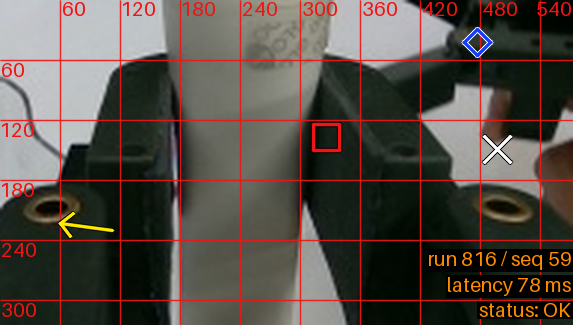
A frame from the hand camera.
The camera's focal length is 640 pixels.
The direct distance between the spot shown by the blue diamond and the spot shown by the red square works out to 14.9 cm.
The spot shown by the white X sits 39.4 cm from the camera.
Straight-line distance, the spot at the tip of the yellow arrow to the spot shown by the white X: 36.0 cm.
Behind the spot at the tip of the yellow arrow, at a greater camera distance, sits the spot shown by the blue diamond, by 15.9 cm.
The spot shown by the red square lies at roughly 9.2 cm from the camera.
